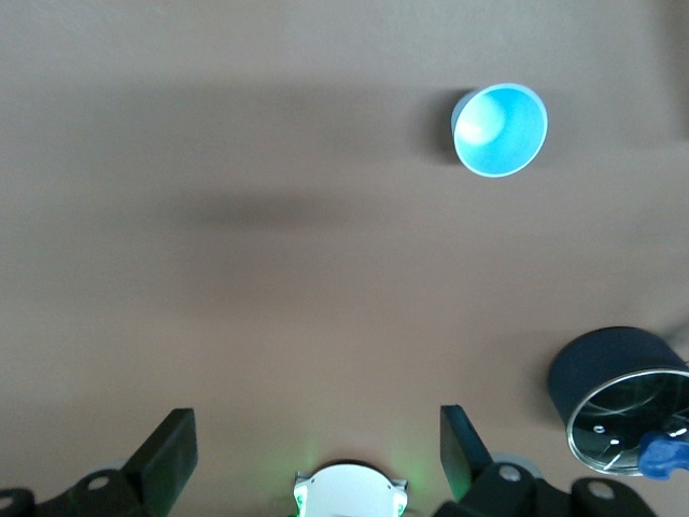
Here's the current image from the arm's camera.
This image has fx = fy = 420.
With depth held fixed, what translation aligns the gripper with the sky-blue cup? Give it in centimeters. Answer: right 16.5 / up 17.0
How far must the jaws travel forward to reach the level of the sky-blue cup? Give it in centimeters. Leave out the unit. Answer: 27.0
